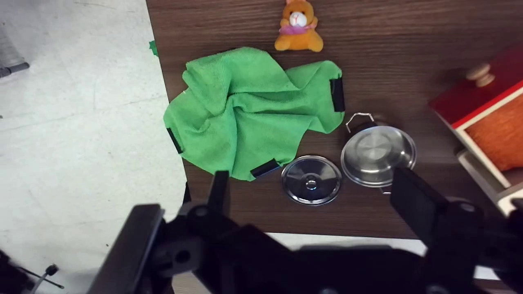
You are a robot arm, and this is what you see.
Check whether the lid measures more than 20 centimetres from side to side. (yes/no)
No
Depth to the lid, please.
48.2 centimetres
